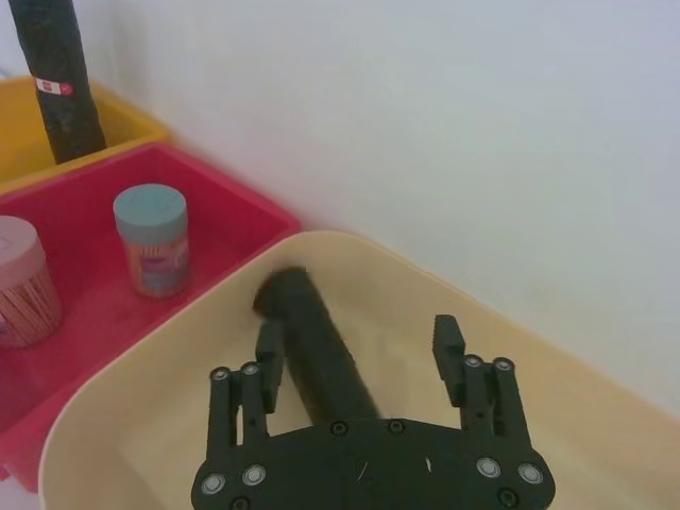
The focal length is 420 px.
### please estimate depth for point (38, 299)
27.1 cm

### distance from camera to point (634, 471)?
28.0 cm

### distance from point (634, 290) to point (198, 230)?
34.5 cm

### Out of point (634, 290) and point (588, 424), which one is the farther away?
Point (588, 424)

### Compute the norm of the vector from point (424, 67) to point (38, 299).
28.5 cm

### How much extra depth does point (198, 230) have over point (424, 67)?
14.9 cm

